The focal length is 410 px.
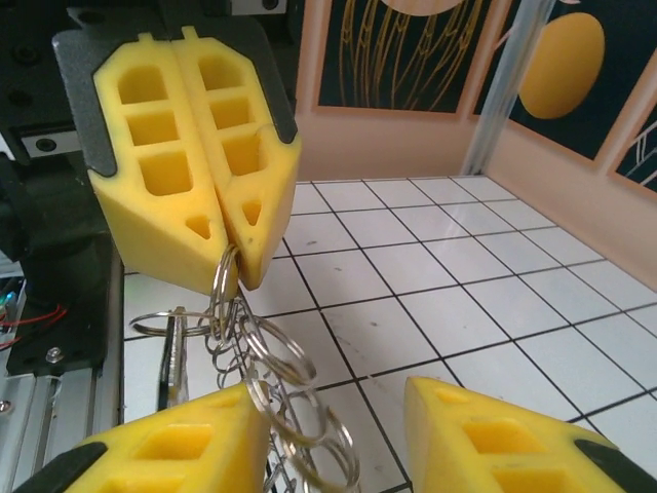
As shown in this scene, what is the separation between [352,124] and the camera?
766 millimetres

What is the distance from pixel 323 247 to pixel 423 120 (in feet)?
1.379

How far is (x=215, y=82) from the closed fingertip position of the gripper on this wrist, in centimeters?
8.7

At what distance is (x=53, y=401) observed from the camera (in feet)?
1.053

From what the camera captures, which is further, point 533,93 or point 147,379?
point 533,93

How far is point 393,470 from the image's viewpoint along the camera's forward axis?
0.316 metres

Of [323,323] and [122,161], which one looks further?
[323,323]

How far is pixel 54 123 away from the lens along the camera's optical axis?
128 millimetres

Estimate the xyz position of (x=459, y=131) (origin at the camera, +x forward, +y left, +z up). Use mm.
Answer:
(872, -283, 256)

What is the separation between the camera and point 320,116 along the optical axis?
2.406 feet

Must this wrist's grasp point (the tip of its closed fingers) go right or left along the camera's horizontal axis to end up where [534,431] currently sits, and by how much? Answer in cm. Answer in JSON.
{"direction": "right", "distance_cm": 3.2}

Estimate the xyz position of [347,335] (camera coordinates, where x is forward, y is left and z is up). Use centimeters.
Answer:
(42.8, -2.0, -8.9)

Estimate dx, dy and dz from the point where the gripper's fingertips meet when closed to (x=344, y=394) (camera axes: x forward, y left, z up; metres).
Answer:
(0.274, -0.013, -0.096)

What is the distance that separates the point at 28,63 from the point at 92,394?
30.2cm

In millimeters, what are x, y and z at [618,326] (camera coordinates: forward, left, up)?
(508, -368, -95)

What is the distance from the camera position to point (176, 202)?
0.295ft

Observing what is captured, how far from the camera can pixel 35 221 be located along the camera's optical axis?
314 mm

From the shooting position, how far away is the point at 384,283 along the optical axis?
0.510 m

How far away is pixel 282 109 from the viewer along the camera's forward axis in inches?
4.18

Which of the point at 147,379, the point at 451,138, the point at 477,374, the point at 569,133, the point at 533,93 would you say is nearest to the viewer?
the point at 147,379

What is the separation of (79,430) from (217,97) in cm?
31.3

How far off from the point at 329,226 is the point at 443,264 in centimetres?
17.3

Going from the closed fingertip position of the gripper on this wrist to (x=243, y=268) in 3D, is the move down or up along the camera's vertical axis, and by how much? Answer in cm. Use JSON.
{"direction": "up", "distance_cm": 3.0}

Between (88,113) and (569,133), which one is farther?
(569,133)

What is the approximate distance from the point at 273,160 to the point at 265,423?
6.1 centimetres

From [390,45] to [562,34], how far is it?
1.027ft

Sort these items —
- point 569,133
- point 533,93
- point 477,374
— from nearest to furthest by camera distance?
1. point 477,374
2. point 569,133
3. point 533,93
